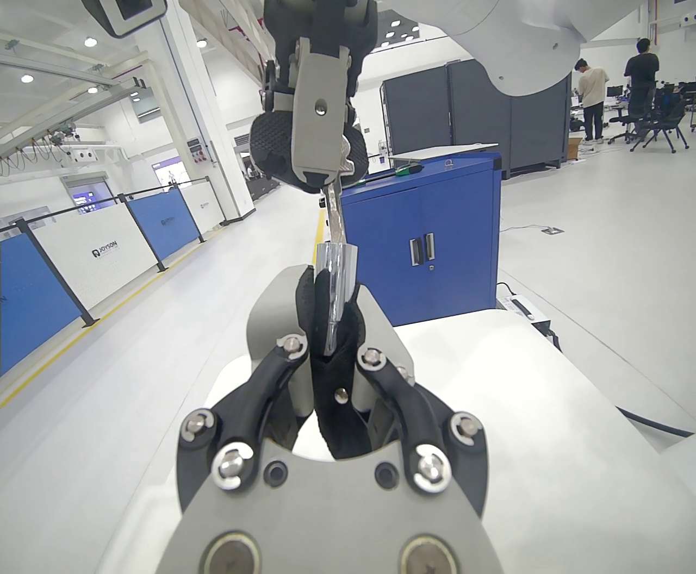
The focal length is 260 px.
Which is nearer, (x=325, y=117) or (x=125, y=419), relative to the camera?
(x=325, y=117)

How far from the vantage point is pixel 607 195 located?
2.415m

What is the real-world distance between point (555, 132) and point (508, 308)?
395.5 centimetres

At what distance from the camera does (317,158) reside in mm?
113

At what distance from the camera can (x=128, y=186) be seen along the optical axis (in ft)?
17.737

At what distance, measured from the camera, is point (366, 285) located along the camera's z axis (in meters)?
1.102

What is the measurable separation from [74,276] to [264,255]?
204.0 centimetres

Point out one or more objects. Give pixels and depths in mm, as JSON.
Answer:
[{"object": "small silver metal key", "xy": [335, 218], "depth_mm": 124}]

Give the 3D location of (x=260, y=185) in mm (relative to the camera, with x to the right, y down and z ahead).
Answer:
(-2036, -2970, 7206)

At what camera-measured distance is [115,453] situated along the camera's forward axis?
1155 mm

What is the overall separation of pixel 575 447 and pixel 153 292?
150.54 inches

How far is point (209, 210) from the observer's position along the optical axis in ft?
17.897

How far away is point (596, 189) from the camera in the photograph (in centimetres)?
262.8

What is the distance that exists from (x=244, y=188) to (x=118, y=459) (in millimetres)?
5966

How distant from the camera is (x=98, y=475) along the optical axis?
105.9cm

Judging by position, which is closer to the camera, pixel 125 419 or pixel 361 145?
pixel 361 145

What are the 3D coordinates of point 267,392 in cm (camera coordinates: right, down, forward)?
(-1.9, 2.9, 7.4)
